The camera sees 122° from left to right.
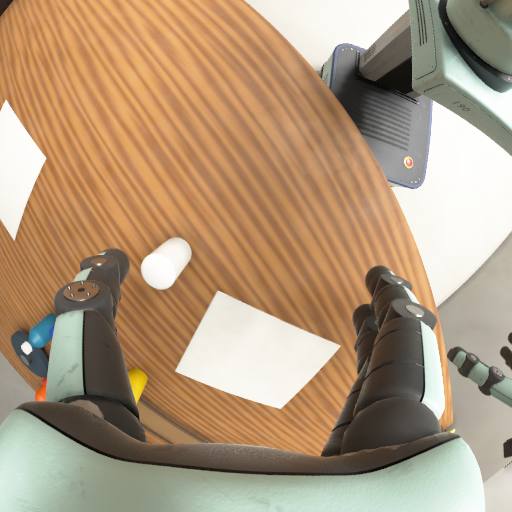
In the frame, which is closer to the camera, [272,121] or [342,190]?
[272,121]

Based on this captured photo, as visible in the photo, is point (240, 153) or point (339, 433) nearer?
point (339, 433)

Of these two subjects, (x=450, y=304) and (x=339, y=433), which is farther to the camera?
(x=450, y=304)

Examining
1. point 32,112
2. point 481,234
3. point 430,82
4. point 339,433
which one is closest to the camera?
point 339,433

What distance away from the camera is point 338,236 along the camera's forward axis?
0.386 meters

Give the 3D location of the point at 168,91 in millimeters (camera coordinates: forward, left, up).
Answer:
(307, 141, 266)

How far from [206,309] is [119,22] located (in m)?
0.599

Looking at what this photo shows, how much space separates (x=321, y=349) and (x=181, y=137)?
47.2 cm

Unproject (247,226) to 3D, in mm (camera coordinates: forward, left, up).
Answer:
(380, 14, 47)

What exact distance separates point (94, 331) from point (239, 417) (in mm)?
622

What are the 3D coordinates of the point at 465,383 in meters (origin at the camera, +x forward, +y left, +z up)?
(0.774, -1.080, -0.657)

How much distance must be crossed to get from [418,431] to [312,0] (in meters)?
1.583

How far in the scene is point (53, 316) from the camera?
0.431m

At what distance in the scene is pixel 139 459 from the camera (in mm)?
23

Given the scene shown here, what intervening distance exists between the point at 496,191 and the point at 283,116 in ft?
5.957

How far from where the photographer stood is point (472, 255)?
1185 mm

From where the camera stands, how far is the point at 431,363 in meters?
0.052

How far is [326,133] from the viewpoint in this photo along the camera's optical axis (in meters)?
0.333

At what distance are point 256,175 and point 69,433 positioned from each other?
367 mm

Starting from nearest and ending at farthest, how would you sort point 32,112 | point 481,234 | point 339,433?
point 339,433, point 32,112, point 481,234

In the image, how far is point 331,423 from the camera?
0.559 m

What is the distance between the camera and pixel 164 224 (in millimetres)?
377

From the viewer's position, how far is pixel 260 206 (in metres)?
0.370
